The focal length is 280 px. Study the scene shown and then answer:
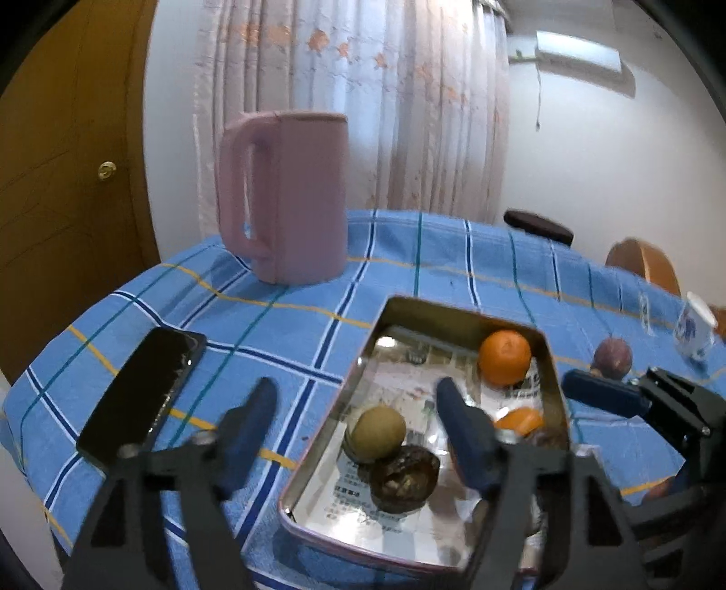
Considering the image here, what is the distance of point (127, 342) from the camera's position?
8.17 inches

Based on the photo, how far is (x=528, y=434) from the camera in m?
0.136

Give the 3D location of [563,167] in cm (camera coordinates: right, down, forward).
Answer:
(183.4, -126.1, 168.2)

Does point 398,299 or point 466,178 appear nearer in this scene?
point 398,299

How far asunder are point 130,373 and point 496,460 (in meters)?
0.271

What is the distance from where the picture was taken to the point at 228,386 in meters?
0.198

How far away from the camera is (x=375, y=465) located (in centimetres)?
12.9

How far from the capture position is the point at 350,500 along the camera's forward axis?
133mm

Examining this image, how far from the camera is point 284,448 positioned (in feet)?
0.526

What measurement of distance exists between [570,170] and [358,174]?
2044 mm

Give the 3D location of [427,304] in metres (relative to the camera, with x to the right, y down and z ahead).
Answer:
(0.063, -0.005, 0.238)

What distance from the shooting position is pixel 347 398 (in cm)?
18.3

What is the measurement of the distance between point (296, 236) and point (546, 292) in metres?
0.372

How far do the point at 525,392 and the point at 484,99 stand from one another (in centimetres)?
222.4

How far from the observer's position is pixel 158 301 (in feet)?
0.849

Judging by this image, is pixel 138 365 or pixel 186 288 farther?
pixel 186 288
